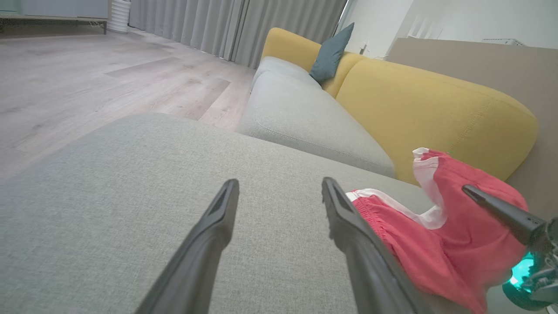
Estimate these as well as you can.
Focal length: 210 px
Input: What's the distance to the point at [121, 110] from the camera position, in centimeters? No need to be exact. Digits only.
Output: 108
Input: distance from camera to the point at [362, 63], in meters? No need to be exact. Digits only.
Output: 1.43
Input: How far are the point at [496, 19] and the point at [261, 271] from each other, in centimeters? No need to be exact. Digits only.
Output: 186
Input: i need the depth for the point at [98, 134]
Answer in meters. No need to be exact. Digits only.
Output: 0.33
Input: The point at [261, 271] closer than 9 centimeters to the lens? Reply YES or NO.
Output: NO
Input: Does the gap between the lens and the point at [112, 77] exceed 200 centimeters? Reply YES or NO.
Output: NO
